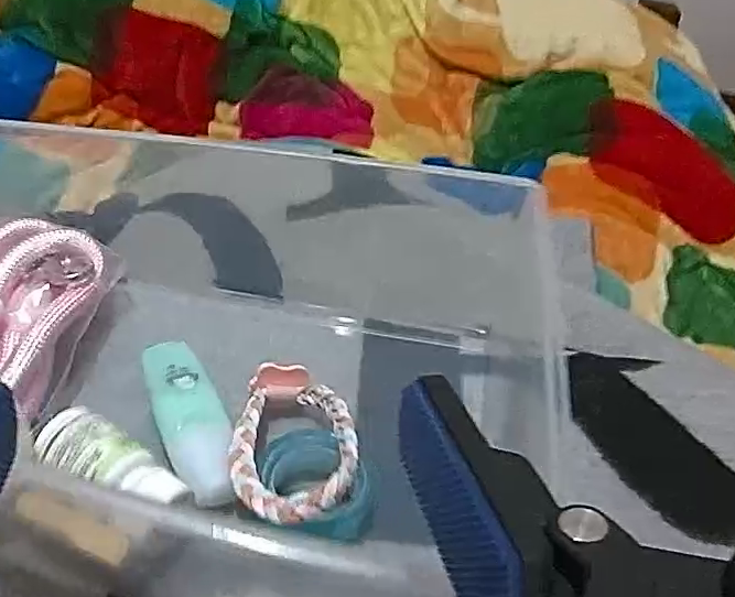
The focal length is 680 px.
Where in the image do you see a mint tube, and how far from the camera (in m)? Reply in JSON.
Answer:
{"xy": [190, 420], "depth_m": 0.225}

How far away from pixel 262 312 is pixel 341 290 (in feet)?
0.116

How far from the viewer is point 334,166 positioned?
0.250m

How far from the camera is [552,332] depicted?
7.46 inches

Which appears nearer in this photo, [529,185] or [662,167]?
[529,185]

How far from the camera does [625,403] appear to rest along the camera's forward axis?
265 millimetres

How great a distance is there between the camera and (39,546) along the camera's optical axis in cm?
17.3

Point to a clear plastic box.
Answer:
(537,282)

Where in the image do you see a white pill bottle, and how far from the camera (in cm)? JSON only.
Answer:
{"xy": [101, 449], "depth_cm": 19.1}

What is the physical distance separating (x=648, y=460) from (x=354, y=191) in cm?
15.6

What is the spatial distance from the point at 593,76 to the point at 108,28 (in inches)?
19.76

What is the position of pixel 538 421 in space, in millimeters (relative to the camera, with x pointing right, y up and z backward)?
(46, -33, -177)

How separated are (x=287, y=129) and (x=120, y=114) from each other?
0.170 m

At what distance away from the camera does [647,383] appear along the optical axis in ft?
0.900

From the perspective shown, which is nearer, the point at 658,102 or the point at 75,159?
the point at 75,159

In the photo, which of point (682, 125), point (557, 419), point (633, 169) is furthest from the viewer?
point (682, 125)

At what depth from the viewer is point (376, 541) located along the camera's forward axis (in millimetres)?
215

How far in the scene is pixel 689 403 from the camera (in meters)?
0.266

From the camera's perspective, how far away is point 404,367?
27.5 centimetres

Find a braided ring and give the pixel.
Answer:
(300,464)

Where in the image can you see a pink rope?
(19, 293)

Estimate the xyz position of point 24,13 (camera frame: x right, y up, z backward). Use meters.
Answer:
(-0.349, 0.298, -0.601)
